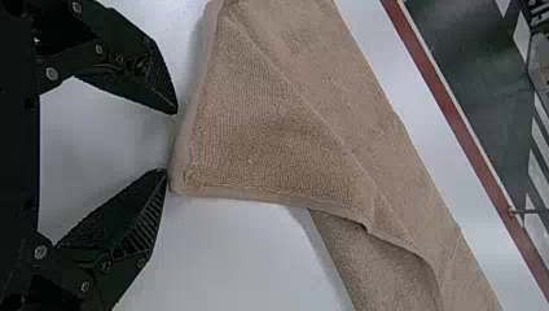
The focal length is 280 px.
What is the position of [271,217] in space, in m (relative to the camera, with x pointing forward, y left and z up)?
(0.221, 0.003, -0.049)

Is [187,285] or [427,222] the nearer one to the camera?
[187,285]

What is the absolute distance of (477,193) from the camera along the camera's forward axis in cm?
45.7

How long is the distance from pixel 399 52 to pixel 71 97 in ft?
1.350

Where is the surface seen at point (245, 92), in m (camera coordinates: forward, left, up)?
(0.226, 0.024, 0.050)

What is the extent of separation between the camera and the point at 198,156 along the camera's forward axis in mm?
193

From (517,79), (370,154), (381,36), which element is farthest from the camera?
(517,79)

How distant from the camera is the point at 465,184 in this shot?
0.440m

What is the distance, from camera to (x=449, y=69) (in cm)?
285.0

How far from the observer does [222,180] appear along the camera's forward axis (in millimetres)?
198

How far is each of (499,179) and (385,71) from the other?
334.7 centimetres

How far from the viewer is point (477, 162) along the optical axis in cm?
267.2

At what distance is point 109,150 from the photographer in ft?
0.550

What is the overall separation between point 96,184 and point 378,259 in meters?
0.247

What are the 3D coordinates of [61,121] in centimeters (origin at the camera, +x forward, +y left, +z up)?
(15.7, 12.1, 1.9)

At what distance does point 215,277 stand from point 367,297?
5.64 inches

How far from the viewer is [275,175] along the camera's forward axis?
22.5 cm

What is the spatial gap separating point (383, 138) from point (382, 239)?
11.6 centimetres

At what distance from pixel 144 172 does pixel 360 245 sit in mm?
197

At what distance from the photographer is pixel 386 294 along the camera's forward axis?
262 millimetres

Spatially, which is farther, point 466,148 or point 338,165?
point 466,148

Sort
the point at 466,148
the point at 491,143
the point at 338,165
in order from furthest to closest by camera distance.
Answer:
1. the point at 491,143
2. the point at 466,148
3. the point at 338,165

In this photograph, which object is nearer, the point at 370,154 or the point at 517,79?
the point at 370,154
